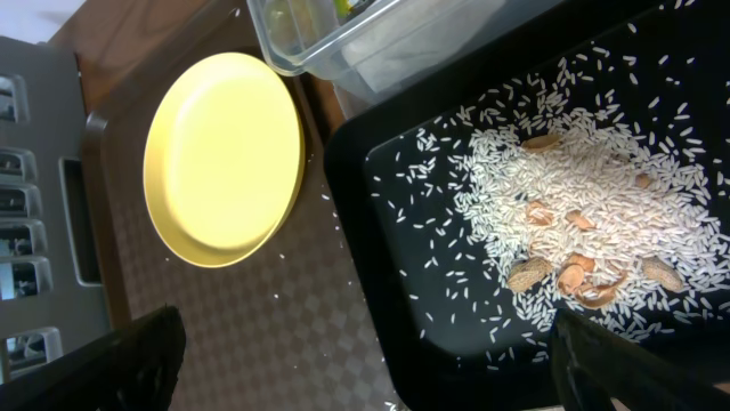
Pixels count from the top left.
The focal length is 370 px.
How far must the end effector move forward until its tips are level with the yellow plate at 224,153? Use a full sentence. Depth-wise, along the approach, the yellow plate at 224,153 lies in front of the fingers by 24.8 centimetres.
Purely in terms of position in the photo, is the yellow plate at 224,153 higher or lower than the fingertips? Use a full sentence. In the photo, the yellow plate at 224,153 appears higher than the fingertips.
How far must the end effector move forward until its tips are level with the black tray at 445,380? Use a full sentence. Depth-wise, along the approach, the black tray at 445,380 lies in front of the fingers by 9.8 centimetres.
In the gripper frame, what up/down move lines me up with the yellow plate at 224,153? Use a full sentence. The up/down move of the end effector in its own frame that lines it up with the yellow plate at 224,153 is 2.5 centimetres down.
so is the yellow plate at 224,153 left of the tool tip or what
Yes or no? yes
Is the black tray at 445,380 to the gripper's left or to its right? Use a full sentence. Measured against the claw, the black tray at 445,380 lies right.
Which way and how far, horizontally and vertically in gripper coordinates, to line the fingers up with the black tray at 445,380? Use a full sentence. The sideways and vertical offset from the gripper's axis to the black tray at 445,380 is 5.3 centimetres right and 13.1 centimetres down.
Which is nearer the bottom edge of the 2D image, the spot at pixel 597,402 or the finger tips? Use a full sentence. The spot at pixel 597,402 is closer to the bottom edge than the finger tips.
